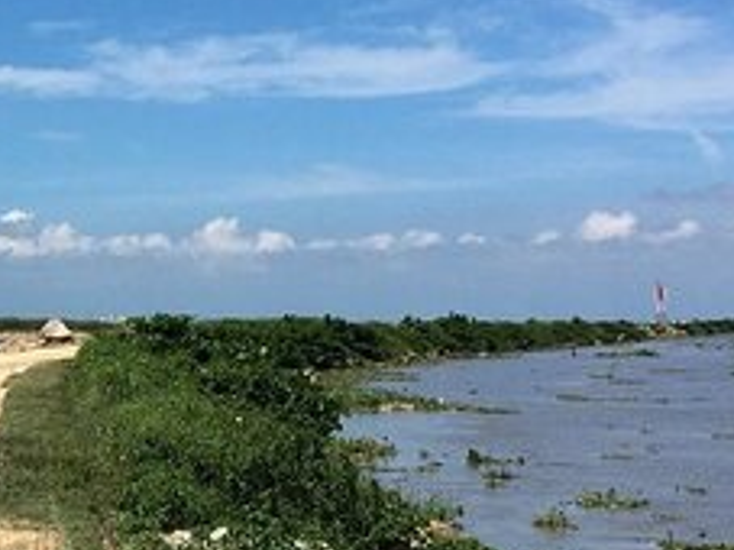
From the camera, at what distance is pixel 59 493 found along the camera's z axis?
60.5ft

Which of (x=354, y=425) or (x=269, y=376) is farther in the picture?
(x=354, y=425)

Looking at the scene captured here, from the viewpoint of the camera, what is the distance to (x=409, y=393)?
52221mm

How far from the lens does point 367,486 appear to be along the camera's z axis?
69.3 feet

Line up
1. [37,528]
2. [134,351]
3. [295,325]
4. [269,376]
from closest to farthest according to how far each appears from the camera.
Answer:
1. [37,528]
2. [269,376]
3. [134,351]
4. [295,325]

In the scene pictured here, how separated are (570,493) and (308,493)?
9538 mm

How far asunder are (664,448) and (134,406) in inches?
569

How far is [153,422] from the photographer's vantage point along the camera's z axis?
22.0m

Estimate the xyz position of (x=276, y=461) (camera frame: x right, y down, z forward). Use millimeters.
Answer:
(-1051, 2164, 19281)

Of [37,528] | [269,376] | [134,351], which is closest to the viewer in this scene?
[37,528]

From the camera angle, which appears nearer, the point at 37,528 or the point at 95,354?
the point at 37,528

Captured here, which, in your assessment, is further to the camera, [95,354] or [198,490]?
[95,354]

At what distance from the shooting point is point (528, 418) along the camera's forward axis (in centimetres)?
4348

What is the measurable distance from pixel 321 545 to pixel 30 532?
2889 mm

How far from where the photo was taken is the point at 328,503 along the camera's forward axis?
18.2m

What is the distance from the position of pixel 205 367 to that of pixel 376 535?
17.2 m

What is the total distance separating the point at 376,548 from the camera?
16.8 metres

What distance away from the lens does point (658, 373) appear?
72071 mm

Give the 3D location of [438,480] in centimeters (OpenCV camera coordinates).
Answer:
(113, 345, 2838)

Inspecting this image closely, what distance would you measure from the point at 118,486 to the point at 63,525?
7.09 feet

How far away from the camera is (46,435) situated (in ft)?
82.6

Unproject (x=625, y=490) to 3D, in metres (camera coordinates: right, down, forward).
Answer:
(3.99, 3.44, 27.64)

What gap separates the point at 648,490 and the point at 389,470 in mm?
4279
